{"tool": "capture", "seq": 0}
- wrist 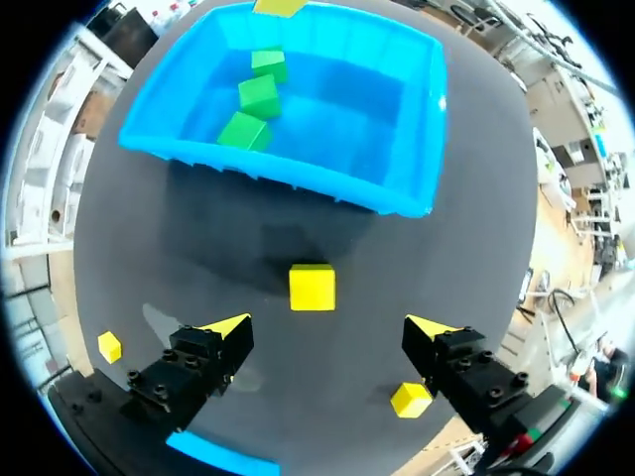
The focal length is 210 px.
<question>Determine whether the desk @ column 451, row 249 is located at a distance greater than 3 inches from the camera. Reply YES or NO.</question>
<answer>YES</answer>
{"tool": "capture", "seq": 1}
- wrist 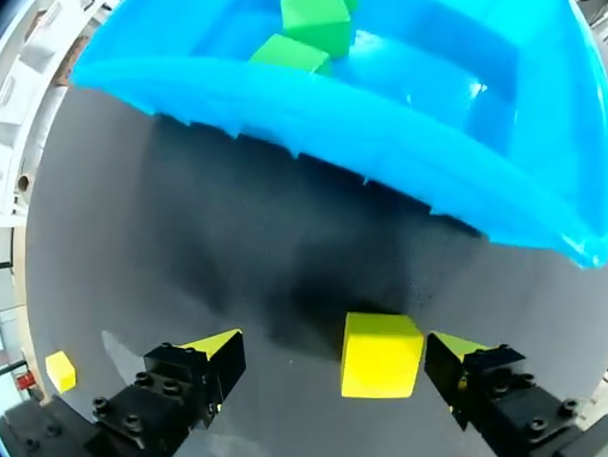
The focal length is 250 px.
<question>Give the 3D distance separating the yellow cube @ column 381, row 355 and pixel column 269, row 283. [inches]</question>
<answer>About 2.5 inches, straight-line.</answer>
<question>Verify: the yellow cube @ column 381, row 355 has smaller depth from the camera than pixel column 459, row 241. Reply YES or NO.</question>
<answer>YES</answer>
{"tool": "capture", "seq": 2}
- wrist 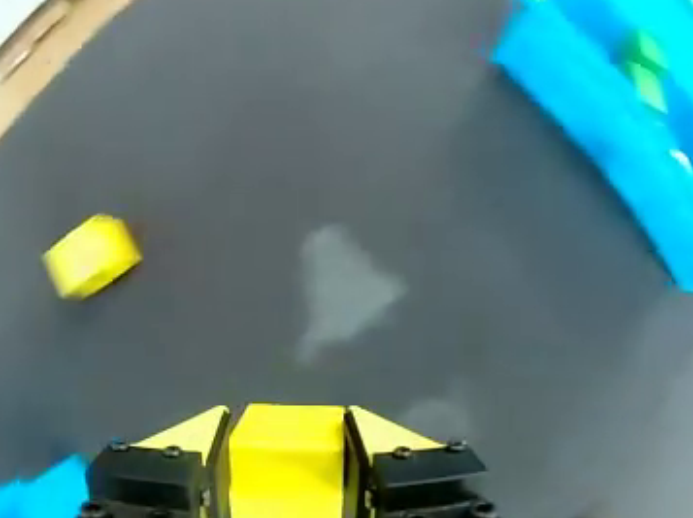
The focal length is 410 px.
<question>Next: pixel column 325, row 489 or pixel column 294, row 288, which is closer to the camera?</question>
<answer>Pixel column 325, row 489, by the look of it.</answer>
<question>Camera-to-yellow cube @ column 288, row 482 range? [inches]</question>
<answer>Close to 3.8 inches.</answer>
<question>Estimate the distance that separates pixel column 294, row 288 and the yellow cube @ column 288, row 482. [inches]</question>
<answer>5.2 inches</answer>
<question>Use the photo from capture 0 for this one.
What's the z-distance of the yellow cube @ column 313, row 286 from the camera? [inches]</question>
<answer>5.6 inches or so.</answer>
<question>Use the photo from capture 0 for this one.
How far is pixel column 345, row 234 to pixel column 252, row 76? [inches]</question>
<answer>Roughly 7.4 inches.</answer>
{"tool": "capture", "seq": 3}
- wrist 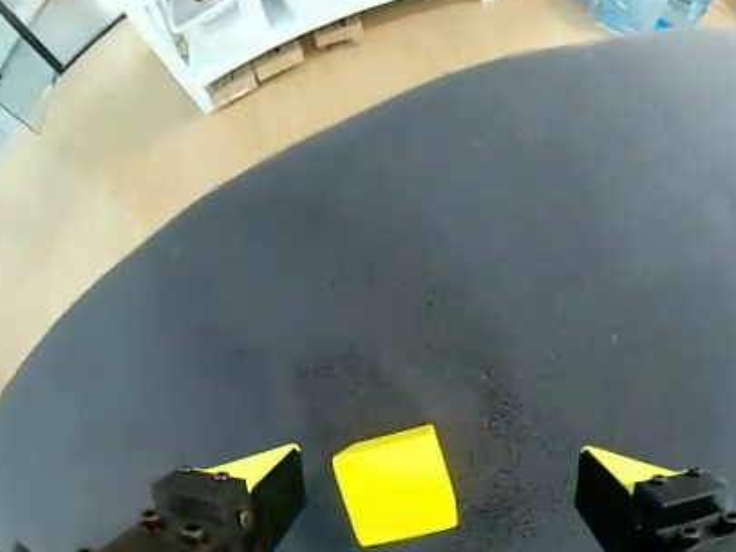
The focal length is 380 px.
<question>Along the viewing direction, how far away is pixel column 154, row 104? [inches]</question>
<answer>Roughly 50.8 inches.</answer>
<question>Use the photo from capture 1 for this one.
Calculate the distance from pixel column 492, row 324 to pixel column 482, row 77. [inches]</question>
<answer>About 5.8 inches, straight-line.</answer>
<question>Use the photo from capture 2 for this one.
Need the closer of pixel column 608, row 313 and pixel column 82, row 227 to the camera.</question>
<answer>Going with pixel column 82, row 227.</answer>
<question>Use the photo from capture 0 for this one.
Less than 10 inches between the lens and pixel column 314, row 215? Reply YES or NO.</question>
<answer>YES</answer>
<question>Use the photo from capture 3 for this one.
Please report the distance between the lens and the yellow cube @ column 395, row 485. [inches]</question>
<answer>Roughly 3.7 inches.</answer>
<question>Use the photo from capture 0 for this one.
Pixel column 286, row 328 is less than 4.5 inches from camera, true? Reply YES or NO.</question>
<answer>NO</answer>
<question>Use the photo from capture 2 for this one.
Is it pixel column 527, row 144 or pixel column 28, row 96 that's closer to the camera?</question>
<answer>Looks like pixel column 527, row 144.</answer>
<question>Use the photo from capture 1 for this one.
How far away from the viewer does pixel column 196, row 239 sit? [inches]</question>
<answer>5.0 inches, roughly.</answer>
